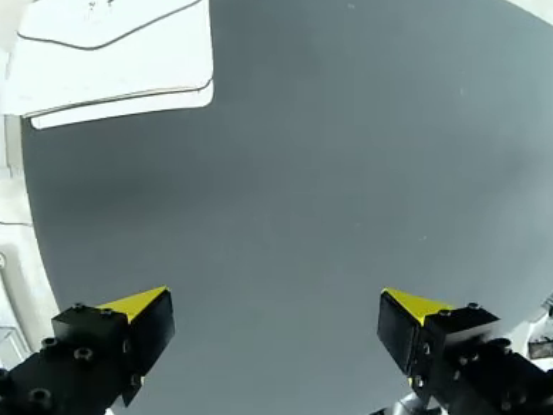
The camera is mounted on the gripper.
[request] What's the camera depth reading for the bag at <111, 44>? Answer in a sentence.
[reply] That's 19.1cm.
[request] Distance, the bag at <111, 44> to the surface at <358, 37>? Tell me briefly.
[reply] About 27.5cm.
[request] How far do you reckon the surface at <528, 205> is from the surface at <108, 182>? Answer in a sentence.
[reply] I'd say 66.6cm.
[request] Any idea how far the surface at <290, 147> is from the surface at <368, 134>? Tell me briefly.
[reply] roughly 9.6cm
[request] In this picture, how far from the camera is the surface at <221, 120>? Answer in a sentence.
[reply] The camera is 29.7cm from the surface at <221, 120>.
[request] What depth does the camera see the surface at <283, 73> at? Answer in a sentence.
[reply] I'd estimate 30.2cm.
